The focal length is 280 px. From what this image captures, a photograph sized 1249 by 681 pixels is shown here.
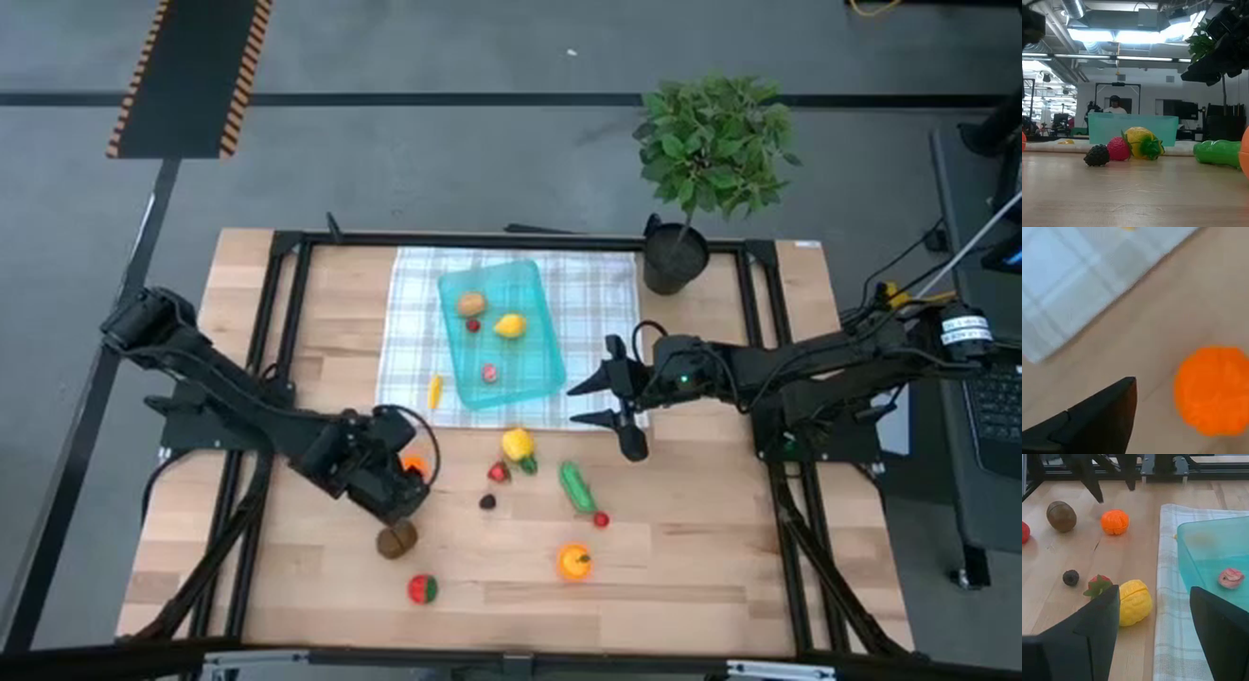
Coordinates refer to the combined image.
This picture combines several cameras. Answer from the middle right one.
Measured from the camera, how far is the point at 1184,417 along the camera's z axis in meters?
0.140

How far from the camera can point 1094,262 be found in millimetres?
168

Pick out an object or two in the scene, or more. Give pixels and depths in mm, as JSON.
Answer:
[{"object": "ridged round orange toy fruit", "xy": [1220, 389], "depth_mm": 131}]

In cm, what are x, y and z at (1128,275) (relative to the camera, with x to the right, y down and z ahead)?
(-0.3, -3.9, 16.6)

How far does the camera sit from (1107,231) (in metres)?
0.170

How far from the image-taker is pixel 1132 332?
0.559 ft

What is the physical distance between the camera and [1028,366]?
6.91 inches

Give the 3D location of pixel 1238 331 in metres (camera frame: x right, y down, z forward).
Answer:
(0.064, -0.006, 0.163)

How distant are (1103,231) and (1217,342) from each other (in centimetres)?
9.6

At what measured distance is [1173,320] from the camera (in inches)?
6.62

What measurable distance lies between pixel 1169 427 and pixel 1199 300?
3.12 inches

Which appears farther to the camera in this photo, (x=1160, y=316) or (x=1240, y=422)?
(x=1160, y=316)

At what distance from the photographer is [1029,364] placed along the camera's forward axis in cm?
17.5

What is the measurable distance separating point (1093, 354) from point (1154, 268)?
0.065m

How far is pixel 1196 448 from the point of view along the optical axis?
16.2cm

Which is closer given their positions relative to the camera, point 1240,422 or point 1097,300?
point 1240,422
